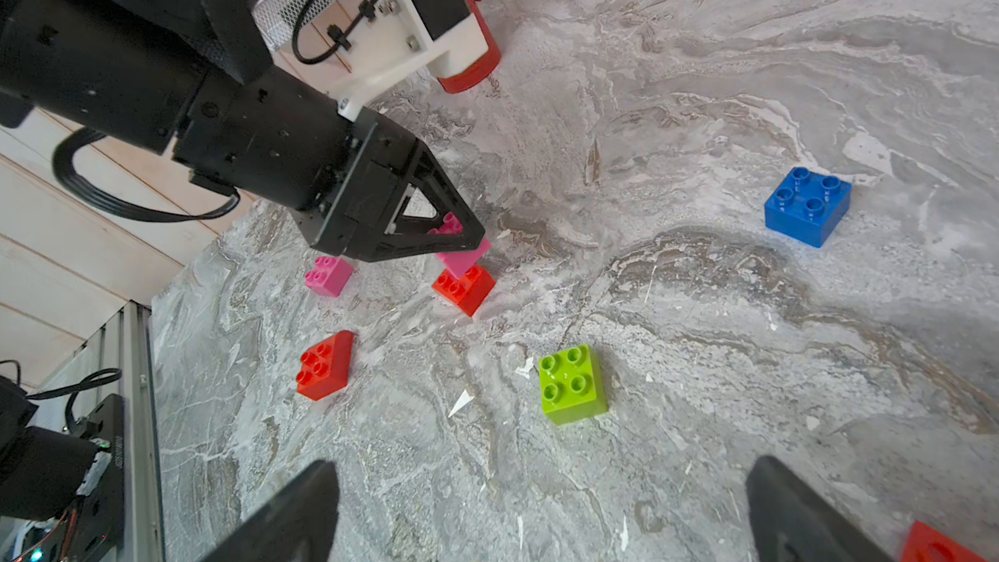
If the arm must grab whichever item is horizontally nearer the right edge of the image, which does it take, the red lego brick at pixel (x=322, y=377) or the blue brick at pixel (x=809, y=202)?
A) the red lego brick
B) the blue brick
B)
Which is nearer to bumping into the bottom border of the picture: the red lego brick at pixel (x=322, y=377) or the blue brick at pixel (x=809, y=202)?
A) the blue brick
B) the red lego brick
B)
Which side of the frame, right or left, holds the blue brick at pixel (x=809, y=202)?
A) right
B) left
A)
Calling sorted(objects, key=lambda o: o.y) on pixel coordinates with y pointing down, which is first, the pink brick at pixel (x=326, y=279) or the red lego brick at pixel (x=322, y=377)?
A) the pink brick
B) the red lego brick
A)
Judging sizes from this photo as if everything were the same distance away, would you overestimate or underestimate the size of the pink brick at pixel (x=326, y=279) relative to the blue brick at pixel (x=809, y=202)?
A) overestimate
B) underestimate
B)
